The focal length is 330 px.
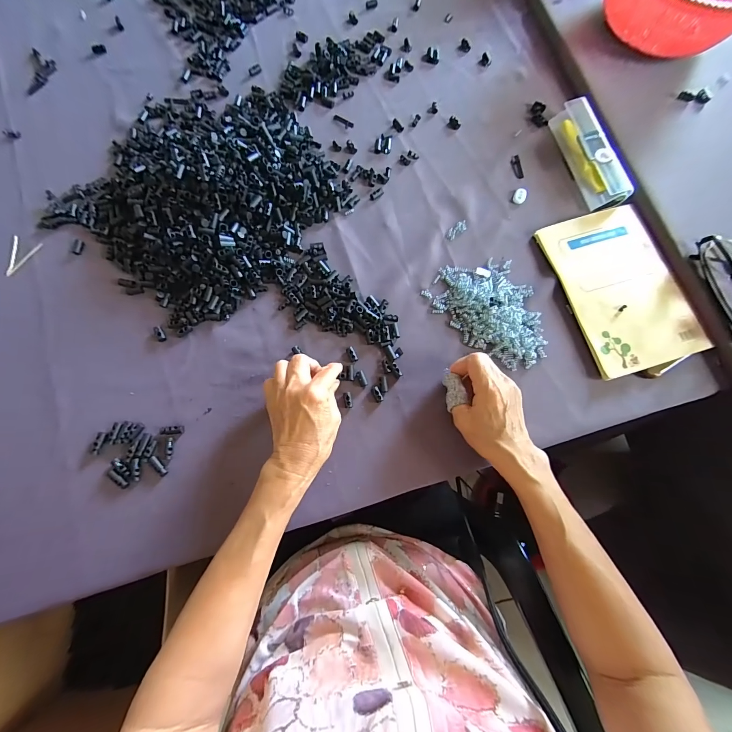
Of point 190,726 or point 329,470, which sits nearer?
point 190,726

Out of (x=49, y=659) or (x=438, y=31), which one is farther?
(x=49, y=659)

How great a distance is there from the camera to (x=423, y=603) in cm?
31.5

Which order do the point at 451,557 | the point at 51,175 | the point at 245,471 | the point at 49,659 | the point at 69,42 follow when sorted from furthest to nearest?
the point at 49,659 > the point at 69,42 > the point at 51,175 > the point at 451,557 > the point at 245,471

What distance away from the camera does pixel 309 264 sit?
0.418m

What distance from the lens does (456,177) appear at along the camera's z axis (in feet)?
1.504

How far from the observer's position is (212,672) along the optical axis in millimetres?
252

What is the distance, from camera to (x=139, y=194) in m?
0.401

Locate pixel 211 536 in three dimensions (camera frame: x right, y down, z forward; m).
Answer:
(-0.158, 0.175, 0.334)

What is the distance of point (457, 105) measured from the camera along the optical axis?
0.491 meters

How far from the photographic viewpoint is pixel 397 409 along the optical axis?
14.88 inches

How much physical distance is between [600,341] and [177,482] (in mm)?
513

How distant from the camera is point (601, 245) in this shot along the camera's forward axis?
1.380 ft

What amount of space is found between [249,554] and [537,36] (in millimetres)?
820

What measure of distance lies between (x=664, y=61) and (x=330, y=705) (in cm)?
88.7

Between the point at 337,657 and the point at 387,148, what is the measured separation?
0.588m

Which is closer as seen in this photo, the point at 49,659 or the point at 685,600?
the point at 685,600

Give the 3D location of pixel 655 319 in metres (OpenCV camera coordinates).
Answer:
(0.350, -0.056, 0.396)

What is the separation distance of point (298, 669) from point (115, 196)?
0.572 meters

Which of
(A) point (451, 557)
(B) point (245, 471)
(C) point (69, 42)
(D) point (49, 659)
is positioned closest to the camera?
(B) point (245, 471)

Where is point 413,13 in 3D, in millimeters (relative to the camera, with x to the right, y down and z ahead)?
(77, -577, 535)

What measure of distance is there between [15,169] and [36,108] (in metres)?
0.114

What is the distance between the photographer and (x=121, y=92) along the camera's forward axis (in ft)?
1.618
